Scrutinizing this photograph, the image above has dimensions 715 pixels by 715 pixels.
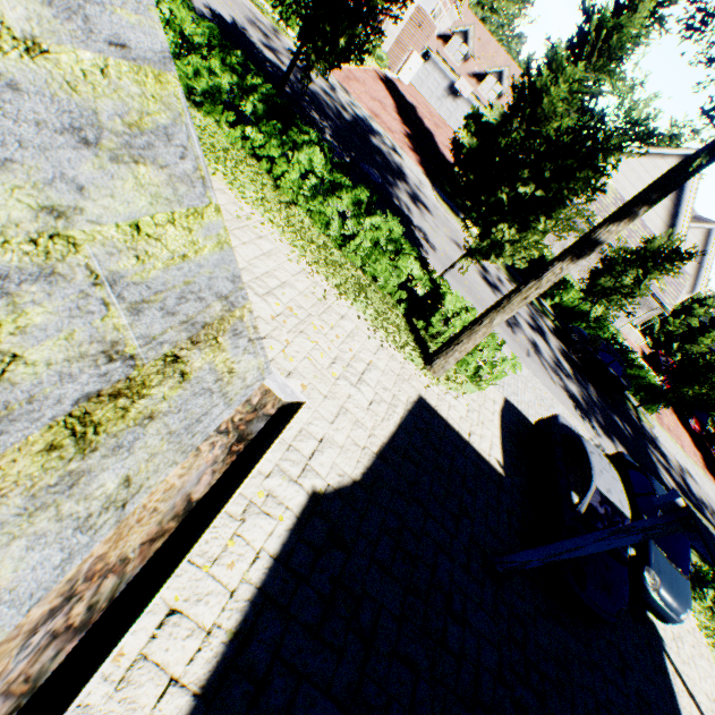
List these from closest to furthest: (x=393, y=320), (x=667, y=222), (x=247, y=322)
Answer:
(x=247, y=322) → (x=393, y=320) → (x=667, y=222)

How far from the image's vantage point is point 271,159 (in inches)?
405

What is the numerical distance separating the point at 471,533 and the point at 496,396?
529cm

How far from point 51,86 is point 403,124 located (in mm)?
30906

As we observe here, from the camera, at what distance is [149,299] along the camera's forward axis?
91cm

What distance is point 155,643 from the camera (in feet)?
11.0

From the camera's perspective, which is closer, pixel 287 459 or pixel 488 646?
pixel 287 459

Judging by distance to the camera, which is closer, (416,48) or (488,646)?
(488,646)

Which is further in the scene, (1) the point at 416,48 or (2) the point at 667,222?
(1) the point at 416,48

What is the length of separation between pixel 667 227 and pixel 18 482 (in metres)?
40.0

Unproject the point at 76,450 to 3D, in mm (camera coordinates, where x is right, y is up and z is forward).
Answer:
(-590, -196, 760)

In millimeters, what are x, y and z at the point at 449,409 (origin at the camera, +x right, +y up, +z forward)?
(2289, -1305, 9019)

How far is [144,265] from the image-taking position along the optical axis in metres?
0.90

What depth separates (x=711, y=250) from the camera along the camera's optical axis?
120 ft

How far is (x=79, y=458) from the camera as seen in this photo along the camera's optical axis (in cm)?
77

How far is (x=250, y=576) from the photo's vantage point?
13.6 ft

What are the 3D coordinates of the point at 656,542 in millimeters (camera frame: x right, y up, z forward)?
(7965, -4923, 9630)

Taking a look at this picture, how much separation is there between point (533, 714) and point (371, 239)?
32.2 ft

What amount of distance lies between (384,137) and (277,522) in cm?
2317

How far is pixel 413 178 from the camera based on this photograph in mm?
20685

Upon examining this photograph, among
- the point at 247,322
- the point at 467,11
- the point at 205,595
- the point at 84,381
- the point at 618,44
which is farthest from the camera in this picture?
the point at 467,11

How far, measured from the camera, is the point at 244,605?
3.95 meters

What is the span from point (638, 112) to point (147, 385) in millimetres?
81284
